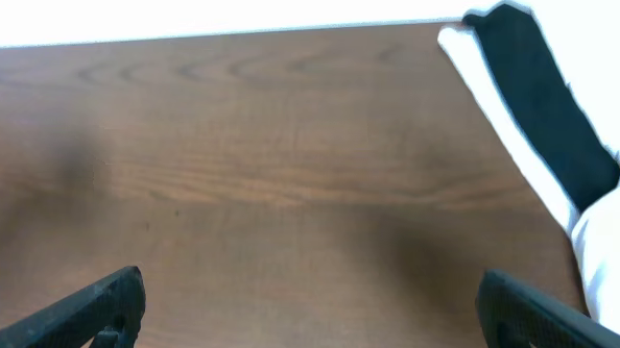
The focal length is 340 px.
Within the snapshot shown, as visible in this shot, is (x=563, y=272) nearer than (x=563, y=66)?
Yes

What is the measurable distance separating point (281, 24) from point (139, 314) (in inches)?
22.55

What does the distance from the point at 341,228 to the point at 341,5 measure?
374mm

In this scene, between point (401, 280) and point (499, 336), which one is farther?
point (401, 280)

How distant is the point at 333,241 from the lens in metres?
0.36

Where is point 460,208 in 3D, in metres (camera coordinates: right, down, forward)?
(0.162, 0.038, 0.364)

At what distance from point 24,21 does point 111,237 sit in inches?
20.88

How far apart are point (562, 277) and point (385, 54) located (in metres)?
0.36

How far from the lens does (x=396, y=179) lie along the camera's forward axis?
0.40 meters

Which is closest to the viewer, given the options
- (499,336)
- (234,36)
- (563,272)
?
(499,336)

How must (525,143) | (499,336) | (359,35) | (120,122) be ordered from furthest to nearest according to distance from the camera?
(359,35), (120,122), (525,143), (499,336)

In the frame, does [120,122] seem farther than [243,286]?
Yes

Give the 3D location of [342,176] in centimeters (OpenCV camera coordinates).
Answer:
(3.9, 0.3, 40.6)

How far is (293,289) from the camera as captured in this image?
34.0 centimetres

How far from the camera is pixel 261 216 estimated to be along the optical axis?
0.39m

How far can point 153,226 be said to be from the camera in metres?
0.40

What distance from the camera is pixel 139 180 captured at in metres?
0.44

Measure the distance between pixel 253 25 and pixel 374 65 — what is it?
235mm

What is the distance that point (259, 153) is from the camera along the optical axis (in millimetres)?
442

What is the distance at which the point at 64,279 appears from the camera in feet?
1.24

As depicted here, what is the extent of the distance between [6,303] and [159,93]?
1.091ft

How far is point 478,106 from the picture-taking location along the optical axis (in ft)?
1.44

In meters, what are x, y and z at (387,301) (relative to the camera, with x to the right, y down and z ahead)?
(0.074, 0.121, 0.322)
